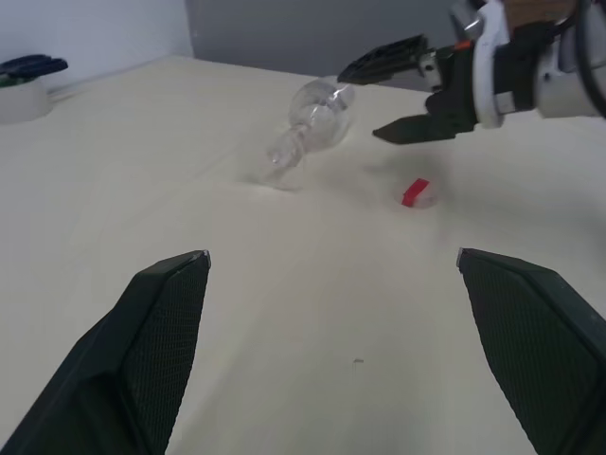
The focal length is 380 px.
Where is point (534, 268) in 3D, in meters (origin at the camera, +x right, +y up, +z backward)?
(0.048, -0.008, -0.078)

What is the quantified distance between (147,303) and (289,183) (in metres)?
0.303

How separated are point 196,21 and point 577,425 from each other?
0.921 metres

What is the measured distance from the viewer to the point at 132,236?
30.5 cm

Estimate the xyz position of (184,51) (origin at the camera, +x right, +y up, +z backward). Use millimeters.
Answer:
(-268, 397, -827)

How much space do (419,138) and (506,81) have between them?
0.272ft

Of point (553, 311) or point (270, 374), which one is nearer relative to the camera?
point (553, 311)

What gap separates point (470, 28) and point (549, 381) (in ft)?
0.899

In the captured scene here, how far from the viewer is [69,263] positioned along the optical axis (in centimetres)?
27.8

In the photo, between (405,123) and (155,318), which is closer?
(155,318)

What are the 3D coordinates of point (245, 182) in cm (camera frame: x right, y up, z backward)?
(-5.8, 4.6, -37.1)

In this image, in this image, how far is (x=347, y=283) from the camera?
0.264 metres

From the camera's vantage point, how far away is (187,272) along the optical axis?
0.085m

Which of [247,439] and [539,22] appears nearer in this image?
[247,439]

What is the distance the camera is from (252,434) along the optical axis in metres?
0.180

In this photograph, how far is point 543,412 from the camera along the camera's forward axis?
69 mm

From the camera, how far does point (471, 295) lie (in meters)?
0.097

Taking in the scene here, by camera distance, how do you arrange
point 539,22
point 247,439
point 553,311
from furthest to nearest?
point 539,22 → point 247,439 → point 553,311

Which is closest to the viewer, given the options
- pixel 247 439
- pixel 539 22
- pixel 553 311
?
pixel 553 311

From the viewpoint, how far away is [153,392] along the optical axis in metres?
0.066

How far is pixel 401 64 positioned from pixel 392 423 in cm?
24.2

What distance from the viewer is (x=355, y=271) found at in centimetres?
27.3

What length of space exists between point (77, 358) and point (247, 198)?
11.55 inches
